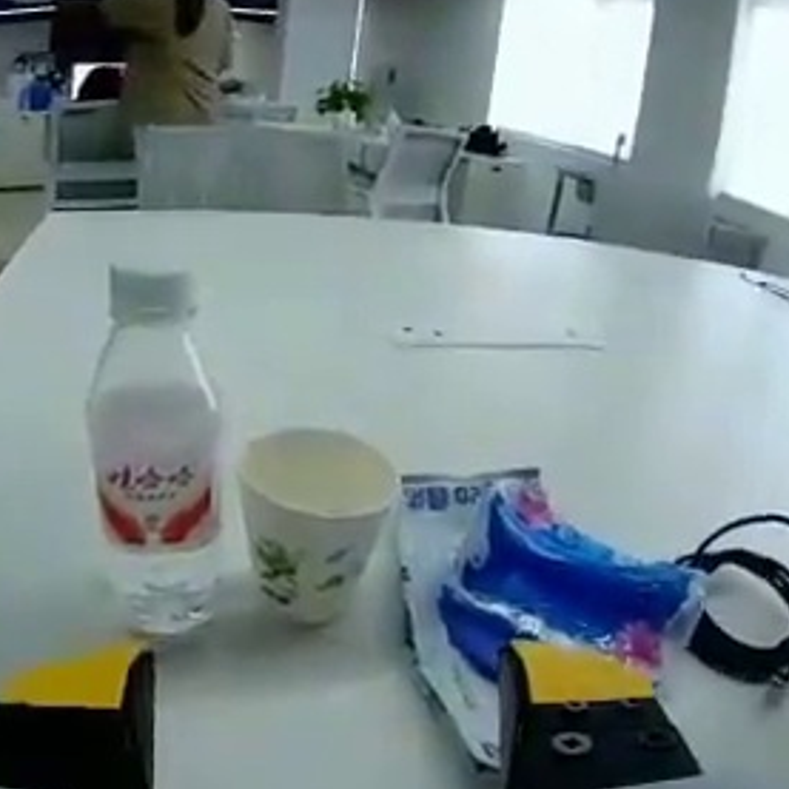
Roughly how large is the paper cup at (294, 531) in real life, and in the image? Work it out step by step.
True span ≈ 8.7 cm
Opposite edges: (267, 594), (338, 433)
Span in pixels = sqrt((338 - 267)^2 + (594 - 433)^2) = 176 px
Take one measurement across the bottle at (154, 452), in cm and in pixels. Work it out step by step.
True span ≈ 4.9 cm
Opposite edges: (92, 452), (217, 452)
Span in pixels = 217 - 92 = 125 px
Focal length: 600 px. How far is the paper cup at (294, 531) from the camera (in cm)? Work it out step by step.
Distance from the camera = focal length * true span / span in pixels = 600 * 8.7 / 176 = 29.7 cm
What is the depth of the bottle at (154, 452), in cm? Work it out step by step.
Distance from the camera = focal length * true span / span in pixels = 600 * 4.9 / 125 = 23.5 cm
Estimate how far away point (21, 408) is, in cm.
42.9
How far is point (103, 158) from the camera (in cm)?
244.9
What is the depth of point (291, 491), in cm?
28.6
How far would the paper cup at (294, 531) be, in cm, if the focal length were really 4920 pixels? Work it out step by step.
Distance from the camera = focal length * true span / span in pixels = 4920 * 8.7 / 176 = 243.2 cm
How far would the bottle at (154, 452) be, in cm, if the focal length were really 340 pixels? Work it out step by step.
Distance from the camera = focal length * true span / span in pixels = 340 * 4.9 / 125 = 13.3 cm
